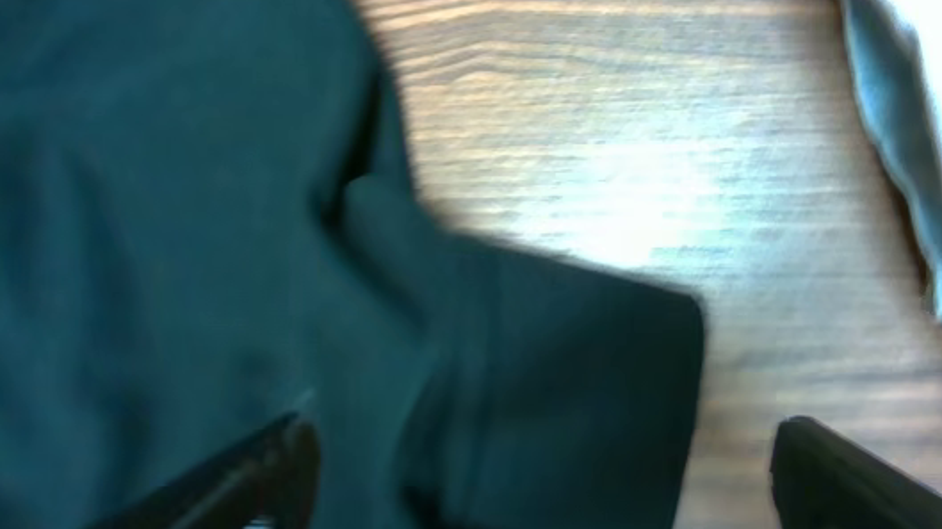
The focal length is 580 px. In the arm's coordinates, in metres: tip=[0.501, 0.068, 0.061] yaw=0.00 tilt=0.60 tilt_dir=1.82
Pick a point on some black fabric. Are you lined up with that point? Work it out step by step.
Black fabric: at (225, 275)
Where the gripper would land if lowered vertically: (584, 397)
Gap right in the image ~ -0.117 m
Gap up in the image ~ 0.035 m
Image right, in the arm's axes = (cos(yaw), sin(yaw)) = (cos(0.00), sin(0.00)) = (1.000, 0.000)
Image up, in the arm's axes = (-sin(yaw), cos(yaw)) = (0.000, 1.000)
Move = gap right * image right + gap up * image up = -0.117 * (1.000, 0.000) + 0.035 * (0.000, 1.000) = (-0.117, 0.035) m
New position = tip + move = (0.501, 0.068) + (-0.117, 0.035) = (0.384, 0.103) m
Length of the move = sqrt((-0.117)**2 + 0.035**2) = 0.122 m
Lined up (within 0.02 m)? 0.122 >= 0.02, so no
